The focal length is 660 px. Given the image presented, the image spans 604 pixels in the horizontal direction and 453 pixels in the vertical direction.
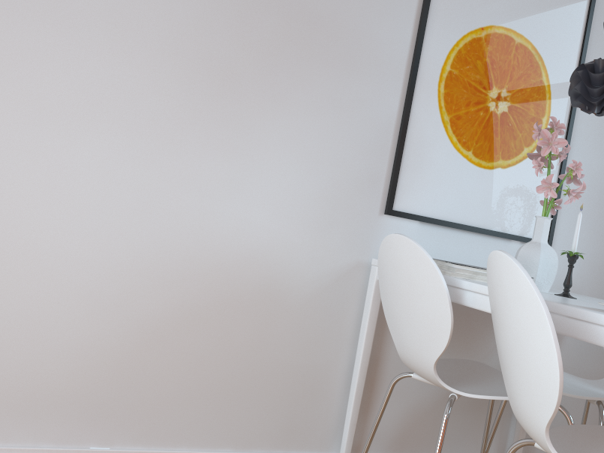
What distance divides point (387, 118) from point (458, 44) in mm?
409

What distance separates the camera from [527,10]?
258cm

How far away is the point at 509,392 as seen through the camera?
1.61m

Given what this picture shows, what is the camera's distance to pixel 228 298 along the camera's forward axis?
218 cm

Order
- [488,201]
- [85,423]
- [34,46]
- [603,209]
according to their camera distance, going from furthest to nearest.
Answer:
[603,209] → [488,201] → [85,423] → [34,46]

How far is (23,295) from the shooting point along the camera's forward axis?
191 cm

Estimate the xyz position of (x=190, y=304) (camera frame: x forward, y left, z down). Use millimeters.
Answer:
(2124, 354, 248)

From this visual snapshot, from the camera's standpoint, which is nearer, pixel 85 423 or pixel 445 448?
pixel 85 423

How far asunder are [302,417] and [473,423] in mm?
757

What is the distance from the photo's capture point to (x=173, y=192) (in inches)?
81.6

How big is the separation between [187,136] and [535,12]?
148cm

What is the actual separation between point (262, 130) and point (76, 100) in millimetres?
586

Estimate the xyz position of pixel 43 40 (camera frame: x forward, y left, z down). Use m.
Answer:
(1.88, 0.74, -0.53)

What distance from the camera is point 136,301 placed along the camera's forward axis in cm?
205

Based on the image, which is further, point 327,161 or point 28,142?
point 327,161

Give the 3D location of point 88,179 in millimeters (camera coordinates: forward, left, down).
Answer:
(1962, 633, -139)

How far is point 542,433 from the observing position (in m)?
1.41

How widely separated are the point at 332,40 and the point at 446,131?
0.56 metres

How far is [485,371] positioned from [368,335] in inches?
16.2

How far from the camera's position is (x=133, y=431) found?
6.83 ft

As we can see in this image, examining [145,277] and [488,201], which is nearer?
[145,277]

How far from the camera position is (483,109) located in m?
2.53

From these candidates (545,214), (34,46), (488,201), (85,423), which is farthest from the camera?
(488,201)
